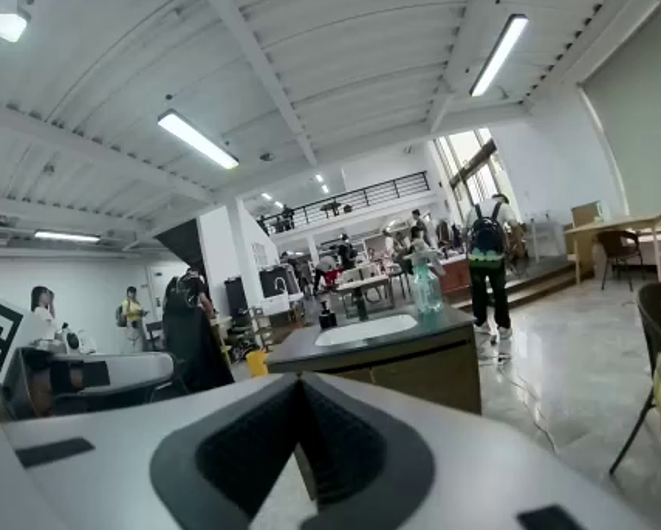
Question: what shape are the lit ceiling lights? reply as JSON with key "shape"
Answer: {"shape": "long rectangular bar"}

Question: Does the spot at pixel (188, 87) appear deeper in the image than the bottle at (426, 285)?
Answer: Yes.

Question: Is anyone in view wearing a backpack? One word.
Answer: Yes

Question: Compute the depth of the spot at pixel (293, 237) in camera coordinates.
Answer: Approximately 5.43 m.

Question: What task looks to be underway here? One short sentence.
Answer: The gripper seems to be approaching a counter with a sink, perhaps to handle something on it.

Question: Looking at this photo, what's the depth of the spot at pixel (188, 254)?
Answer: Approximately 4.61 m.

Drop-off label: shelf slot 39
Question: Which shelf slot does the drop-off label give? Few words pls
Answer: Shelf slot 39

